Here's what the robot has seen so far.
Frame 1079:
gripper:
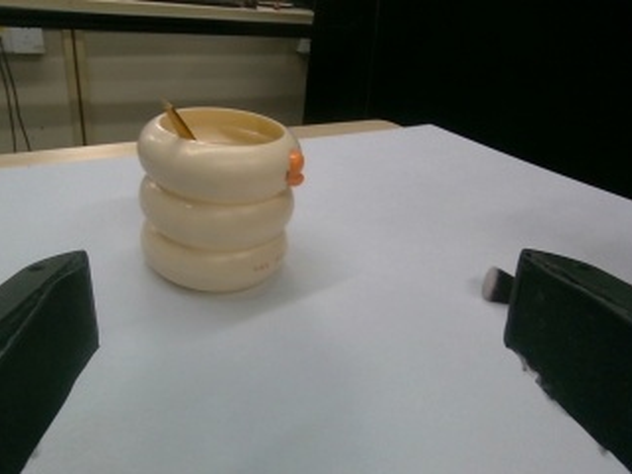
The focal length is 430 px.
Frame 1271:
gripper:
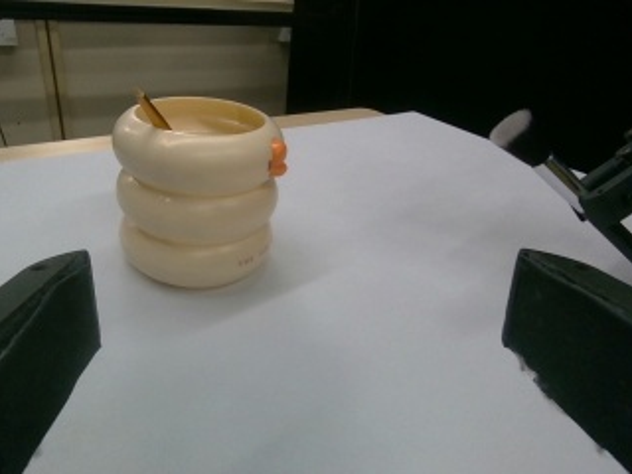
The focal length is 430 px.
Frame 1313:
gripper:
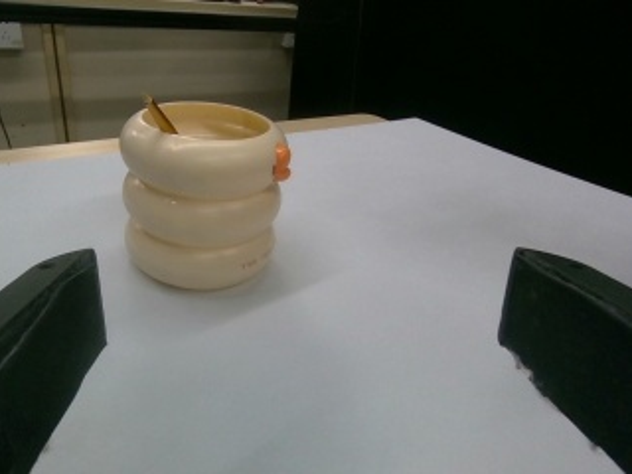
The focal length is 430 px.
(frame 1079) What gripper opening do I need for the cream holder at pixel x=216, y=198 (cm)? 9.3 centimetres.
